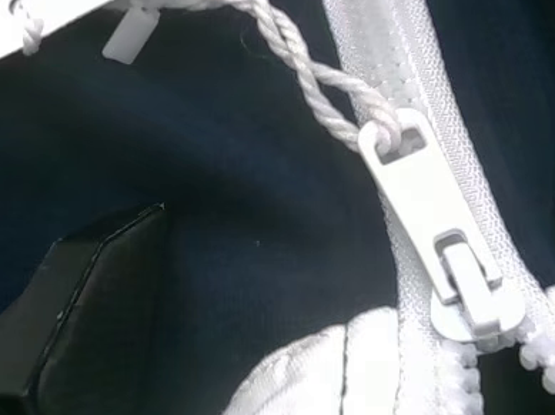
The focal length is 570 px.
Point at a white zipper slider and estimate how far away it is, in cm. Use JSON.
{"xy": [472, 307], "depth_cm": 7.3}
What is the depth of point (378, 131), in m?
0.089
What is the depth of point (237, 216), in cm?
9.9
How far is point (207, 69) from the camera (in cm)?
10.4
